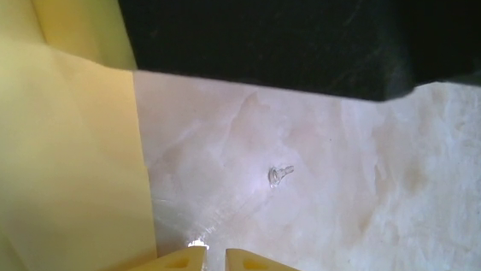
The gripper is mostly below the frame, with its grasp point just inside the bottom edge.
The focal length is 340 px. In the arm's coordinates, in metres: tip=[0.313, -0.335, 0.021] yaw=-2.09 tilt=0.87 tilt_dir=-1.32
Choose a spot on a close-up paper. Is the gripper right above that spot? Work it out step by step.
Close-up paper: pixel (49, 173)
Spot straight below the gripper: (199, 259)
Error right in the image ~ -0.043 m
Error up in the image ~ 0.025 m
Image right, in the arm's axes = (cos(yaw), sin(yaw)) = (cos(-2.09), sin(-2.09)) = (-0.496, -0.868)
Image up, in the arm's axes = (-sin(yaw), cos(yaw)) = (0.868, -0.496)
Move = error right * image right + error up * image up = -0.043 * (-0.496, -0.868) + 0.025 * (0.868, -0.496) = (0.043, 0.025) m
New position = tip + move = (0.313, -0.335) + (0.043, 0.025) = (0.356, -0.310) m
Length of the move = sqrt(0.043**2 + 0.025**2) = 0.050 m
Lined up (within 0.02 m)? 0.050 >= 0.02, so no
